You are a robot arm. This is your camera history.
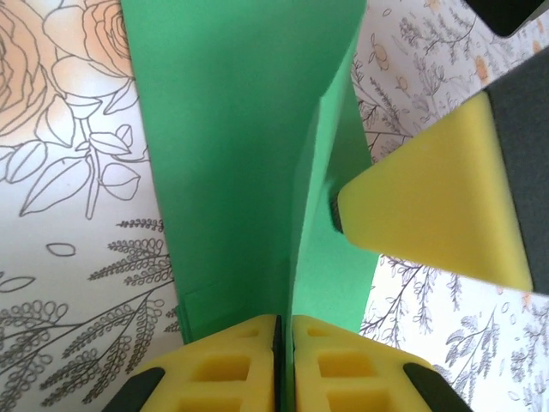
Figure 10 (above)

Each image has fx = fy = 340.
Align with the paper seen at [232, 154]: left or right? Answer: Left
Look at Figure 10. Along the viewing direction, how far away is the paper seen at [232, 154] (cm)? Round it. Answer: ~10 centimeters
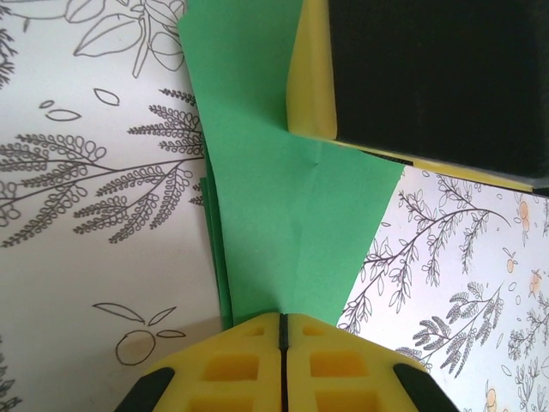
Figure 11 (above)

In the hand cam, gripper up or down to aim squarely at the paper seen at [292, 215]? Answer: Up
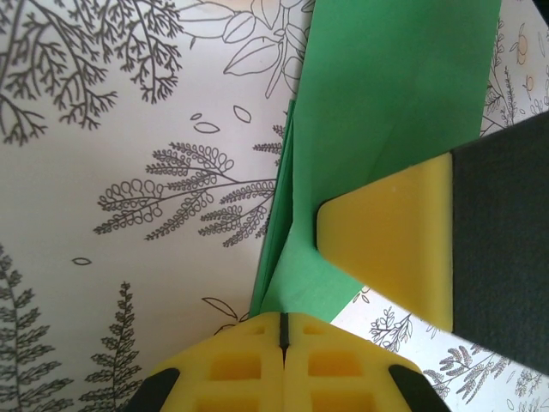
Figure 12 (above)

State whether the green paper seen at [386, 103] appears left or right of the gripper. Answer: Right
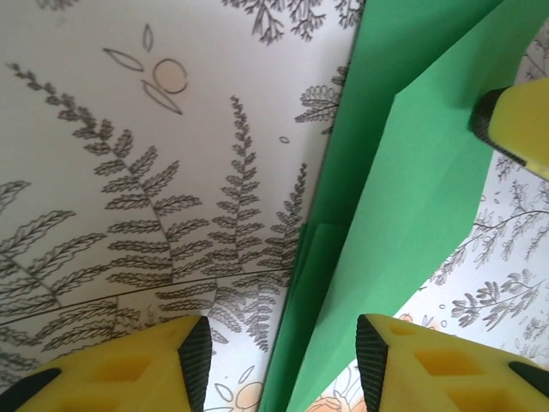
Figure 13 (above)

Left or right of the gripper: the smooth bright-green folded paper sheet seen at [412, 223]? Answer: Right
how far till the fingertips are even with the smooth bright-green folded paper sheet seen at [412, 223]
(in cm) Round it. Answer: ~4 centimeters
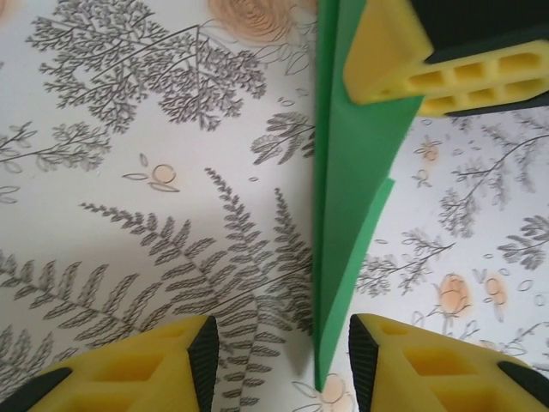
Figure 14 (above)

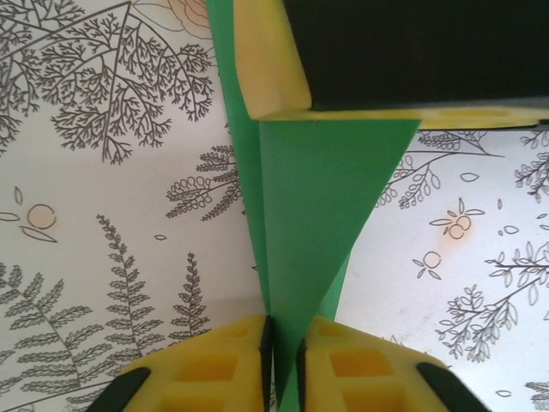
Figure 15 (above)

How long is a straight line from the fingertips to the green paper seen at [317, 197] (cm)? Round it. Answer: ~4 centimeters
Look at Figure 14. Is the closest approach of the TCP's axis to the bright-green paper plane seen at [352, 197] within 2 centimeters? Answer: No
